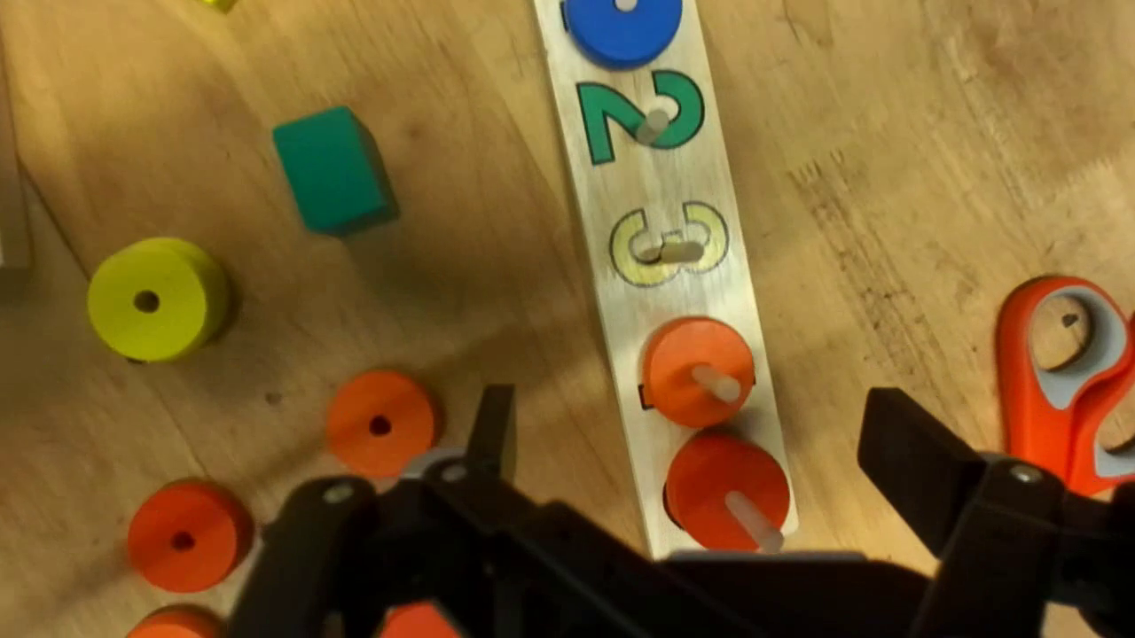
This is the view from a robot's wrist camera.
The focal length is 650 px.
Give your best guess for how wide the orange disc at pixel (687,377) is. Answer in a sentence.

The span of the orange disc at pixel (687,377) from edge to edge is 3.8 centimeters.

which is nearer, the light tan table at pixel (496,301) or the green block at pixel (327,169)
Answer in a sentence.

Comparing the light tan table at pixel (496,301) with the green block at pixel (327,169), the nearer to the camera is the green block.

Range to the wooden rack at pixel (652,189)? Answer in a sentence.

The camera is separated from the wooden rack at pixel (652,189) by 22.0 centimeters.

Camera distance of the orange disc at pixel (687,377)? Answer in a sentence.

From the viewpoint of this photo, the orange disc at pixel (687,377) is 21.7 centimeters away.

